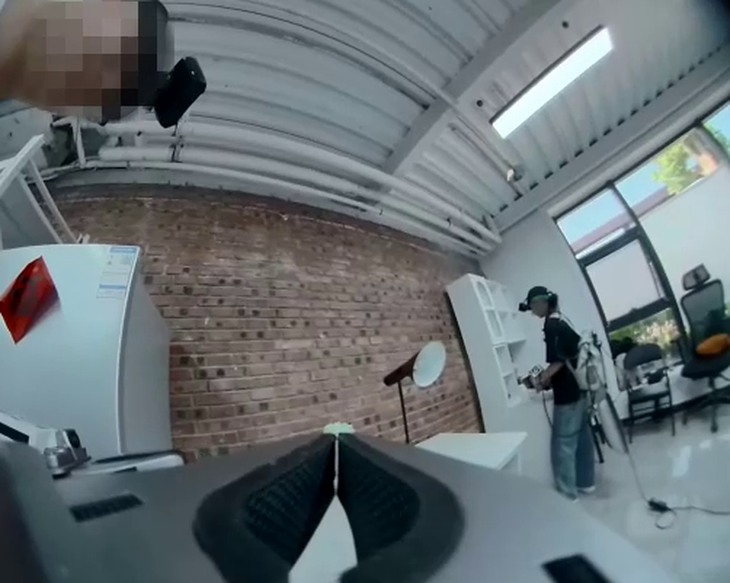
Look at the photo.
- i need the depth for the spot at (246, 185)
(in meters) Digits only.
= 1.33
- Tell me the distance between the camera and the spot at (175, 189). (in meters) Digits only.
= 1.06
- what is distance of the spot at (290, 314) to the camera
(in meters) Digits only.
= 1.12
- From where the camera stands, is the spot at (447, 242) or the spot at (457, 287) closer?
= spot at (457, 287)
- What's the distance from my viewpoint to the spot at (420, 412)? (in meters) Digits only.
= 1.33
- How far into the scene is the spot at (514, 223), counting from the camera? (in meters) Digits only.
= 2.64
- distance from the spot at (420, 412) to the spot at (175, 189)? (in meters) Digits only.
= 2.18
